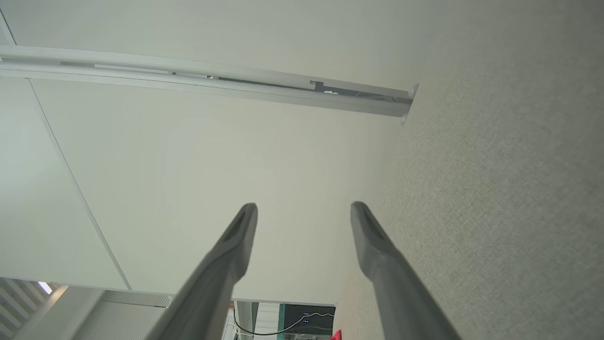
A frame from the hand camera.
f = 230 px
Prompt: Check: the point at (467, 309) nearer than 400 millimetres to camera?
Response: Yes

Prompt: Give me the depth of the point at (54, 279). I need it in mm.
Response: About 1149 millimetres

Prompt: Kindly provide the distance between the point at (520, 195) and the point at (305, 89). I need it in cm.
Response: About 54.1 centimetres

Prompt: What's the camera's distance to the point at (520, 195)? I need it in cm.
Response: About 14.7 centimetres

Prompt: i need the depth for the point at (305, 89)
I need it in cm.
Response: About 60.2 centimetres

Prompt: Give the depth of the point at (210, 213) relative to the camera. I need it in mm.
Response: About 844 millimetres

